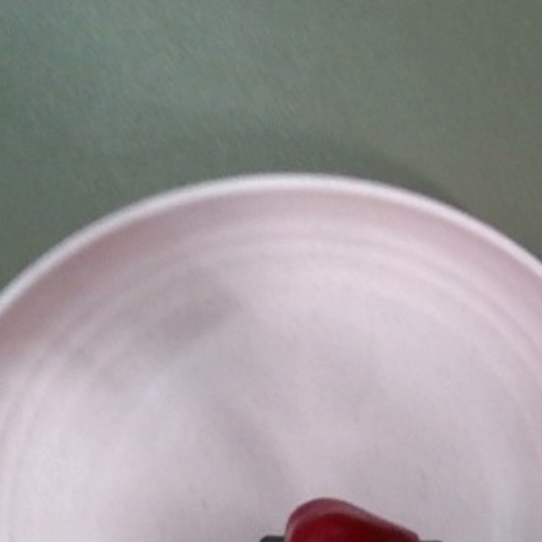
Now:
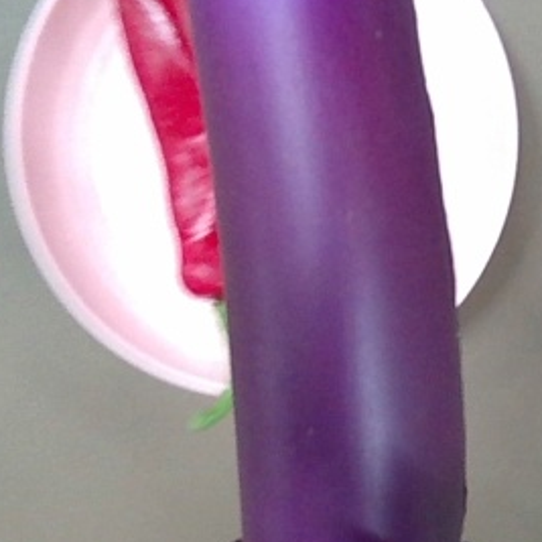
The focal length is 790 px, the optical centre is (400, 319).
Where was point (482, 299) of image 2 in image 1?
out of view
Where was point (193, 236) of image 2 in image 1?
out of view
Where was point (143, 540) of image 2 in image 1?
out of view
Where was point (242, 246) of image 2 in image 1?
moved
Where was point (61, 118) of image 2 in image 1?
out of view
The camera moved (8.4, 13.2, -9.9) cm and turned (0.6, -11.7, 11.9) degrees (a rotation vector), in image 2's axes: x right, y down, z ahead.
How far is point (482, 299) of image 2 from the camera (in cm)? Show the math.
Same point in image 1: out of view, so can't triangulate
Depth by eye ≈ 32.8 cm
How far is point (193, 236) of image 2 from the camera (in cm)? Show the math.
Same point in image 1: out of view, so can't triangulate
Depth by eye ≈ 29.4 cm
